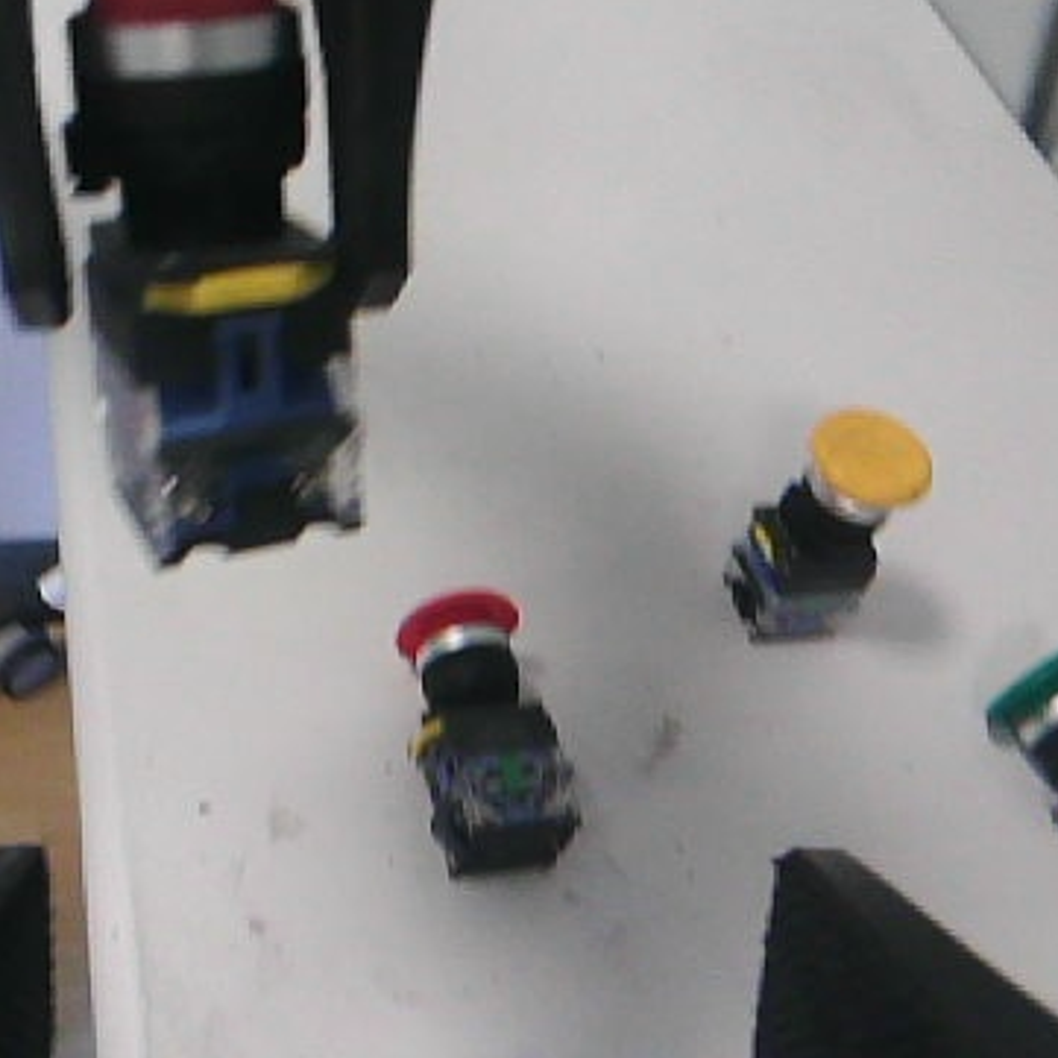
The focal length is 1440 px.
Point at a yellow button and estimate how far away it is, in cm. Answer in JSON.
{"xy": [868, 455], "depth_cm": 44.8}
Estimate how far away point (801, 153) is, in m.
0.676
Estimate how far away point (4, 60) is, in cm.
17.1
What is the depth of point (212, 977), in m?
0.390
